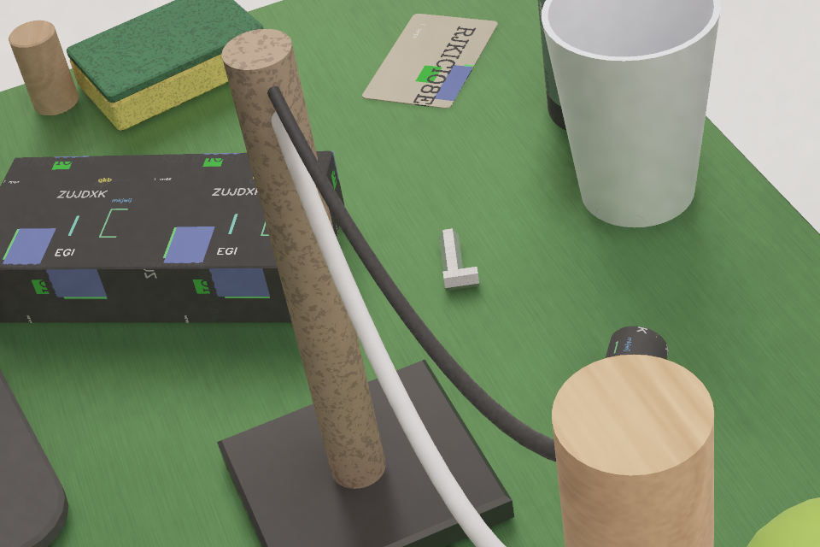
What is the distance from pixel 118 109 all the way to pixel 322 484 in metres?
0.312

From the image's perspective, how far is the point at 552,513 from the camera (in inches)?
24.33

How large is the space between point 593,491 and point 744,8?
180.5 centimetres

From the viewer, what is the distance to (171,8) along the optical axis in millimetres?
898

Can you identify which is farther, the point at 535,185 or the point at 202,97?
the point at 202,97

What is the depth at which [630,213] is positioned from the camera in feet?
2.402

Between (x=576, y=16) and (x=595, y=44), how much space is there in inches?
0.82

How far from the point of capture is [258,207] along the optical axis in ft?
2.398

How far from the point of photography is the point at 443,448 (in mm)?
632

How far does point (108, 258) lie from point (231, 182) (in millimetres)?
74

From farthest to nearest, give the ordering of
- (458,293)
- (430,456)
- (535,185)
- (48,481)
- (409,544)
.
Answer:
(535,185)
(458,293)
(48,481)
(409,544)
(430,456)

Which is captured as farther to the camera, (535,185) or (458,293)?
(535,185)

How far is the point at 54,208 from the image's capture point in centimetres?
75.2

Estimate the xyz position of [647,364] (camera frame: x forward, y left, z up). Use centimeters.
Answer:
(26.4, -4.2, -1.6)

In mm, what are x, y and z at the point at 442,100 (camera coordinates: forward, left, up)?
(837, -18, 96)

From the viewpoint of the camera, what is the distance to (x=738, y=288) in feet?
2.293

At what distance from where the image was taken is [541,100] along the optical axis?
826 millimetres
